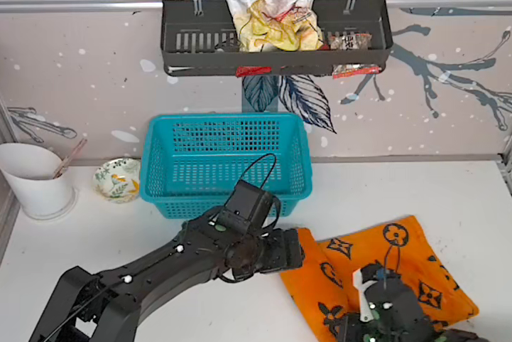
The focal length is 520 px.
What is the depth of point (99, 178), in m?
1.155
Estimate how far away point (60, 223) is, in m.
1.128
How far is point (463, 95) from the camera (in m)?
1.184
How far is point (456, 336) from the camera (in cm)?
67.6
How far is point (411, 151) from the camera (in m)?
1.276
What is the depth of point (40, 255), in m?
1.082
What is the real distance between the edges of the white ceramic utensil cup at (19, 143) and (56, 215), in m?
0.166
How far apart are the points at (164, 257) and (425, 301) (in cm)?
58.6
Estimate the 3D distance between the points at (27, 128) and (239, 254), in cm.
74.3
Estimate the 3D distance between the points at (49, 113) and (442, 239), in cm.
91.9
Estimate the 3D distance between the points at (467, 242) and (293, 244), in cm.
46.1
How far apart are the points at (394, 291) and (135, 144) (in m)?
0.755
